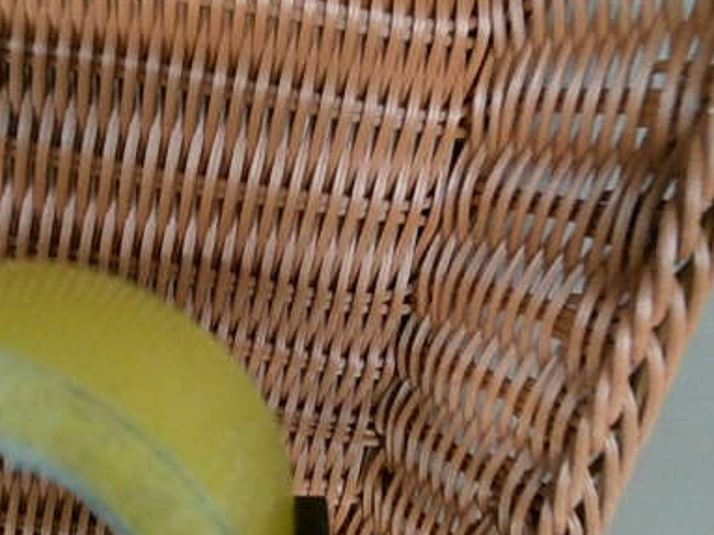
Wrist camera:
Input: Now determine: point (466,140) or the tape at (62,368), which is farther from the camera? Answer in a sentence.
Output: It would be point (466,140).
Input: Which is at a greater distance from the camera, point (94,377) or point (453,392)? Answer in a sentence.
Output: I'd go with point (453,392).
Input: What is the depth value of point (610,282)? Tell me briefly.
Output: Close to 14.8 centimeters.
Input: How far away from the viewer does point (112,274) sit? Answer in a sentence.
Output: It's roughly 18.4 centimeters from the lens.
Input: From this vantage point, how far off is point (629,383)? Tell me briefly.
Output: Somewhere near 14.6 centimeters.
Input: What distance separates point (94,377) from the tape at (62,368)? Tell me briefly.
Output: 0.5 centimeters or so.
Input: Camera distance of point (84,64)? Tell me briefly.
Output: Looks like 16.6 centimeters.
